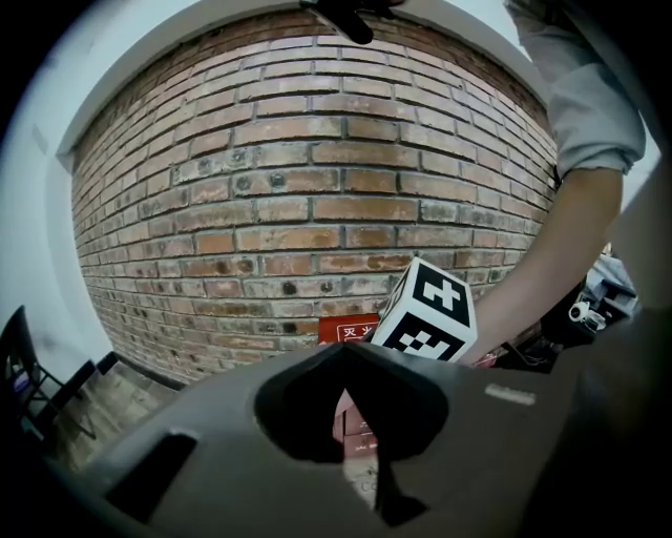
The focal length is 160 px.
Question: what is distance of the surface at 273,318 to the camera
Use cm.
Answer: 38.9 centimeters.

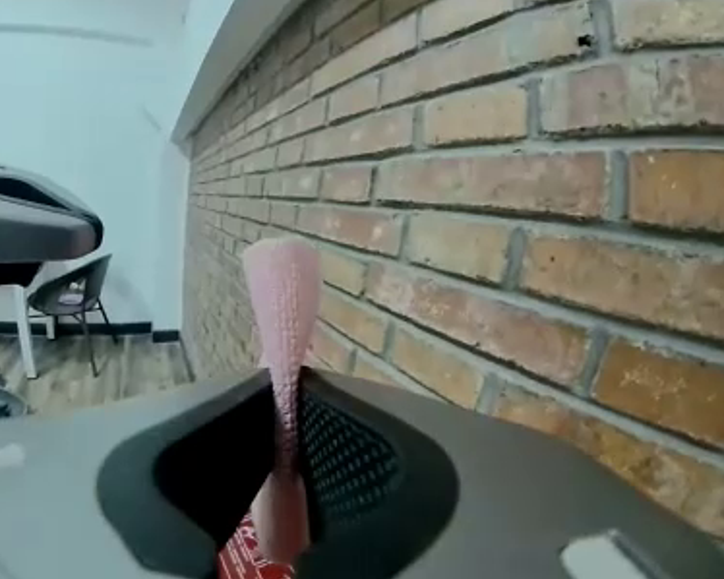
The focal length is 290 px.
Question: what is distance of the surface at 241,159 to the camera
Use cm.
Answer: 72.0 centimeters.

